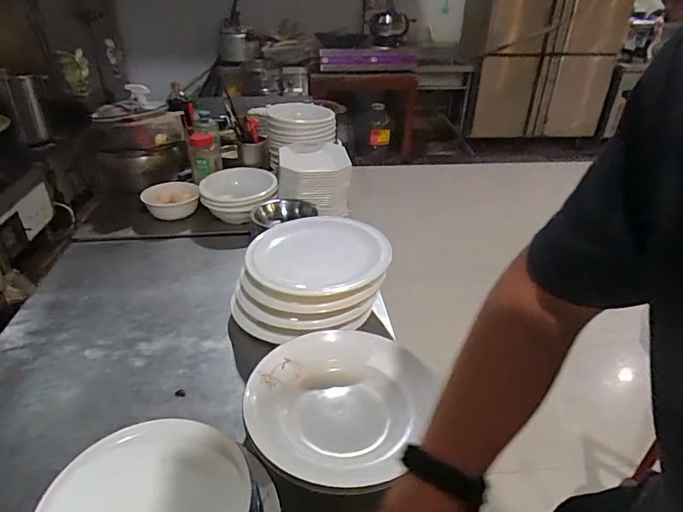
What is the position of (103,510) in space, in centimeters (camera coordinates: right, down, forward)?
(-26.4, 28.2, 49.8)

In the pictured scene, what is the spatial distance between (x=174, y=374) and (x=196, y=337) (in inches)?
4.21

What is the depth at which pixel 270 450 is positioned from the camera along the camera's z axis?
63.7 cm

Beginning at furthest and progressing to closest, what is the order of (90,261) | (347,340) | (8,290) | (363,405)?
(8,290) → (90,261) → (347,340) → (363,405)

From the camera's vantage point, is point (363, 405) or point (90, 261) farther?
point (90, 261)

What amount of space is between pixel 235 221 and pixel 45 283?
514 millimetres

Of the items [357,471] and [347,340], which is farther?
[347,340]

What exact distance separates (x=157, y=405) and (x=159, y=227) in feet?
2.311

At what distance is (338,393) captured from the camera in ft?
2.526

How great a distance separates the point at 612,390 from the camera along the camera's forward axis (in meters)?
1.617

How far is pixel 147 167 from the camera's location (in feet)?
4.882

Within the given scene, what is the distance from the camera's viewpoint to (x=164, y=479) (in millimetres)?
552

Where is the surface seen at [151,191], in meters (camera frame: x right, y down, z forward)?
(-0.570, -0.194, 1.353)

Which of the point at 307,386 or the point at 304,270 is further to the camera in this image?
the point at 304,270

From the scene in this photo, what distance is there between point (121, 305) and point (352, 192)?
713 millimetres

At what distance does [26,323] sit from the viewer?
94.9cm

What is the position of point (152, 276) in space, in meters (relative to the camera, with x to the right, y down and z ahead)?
(-0.477, 0.053, 1.141)

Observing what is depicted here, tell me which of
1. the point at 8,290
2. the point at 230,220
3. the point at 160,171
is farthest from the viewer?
the point at 8,290

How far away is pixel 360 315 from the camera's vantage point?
90.6cm

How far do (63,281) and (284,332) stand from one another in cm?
59.4

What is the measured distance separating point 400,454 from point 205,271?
2.338 feet

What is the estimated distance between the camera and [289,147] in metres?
1.545

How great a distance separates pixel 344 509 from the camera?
0.587 m
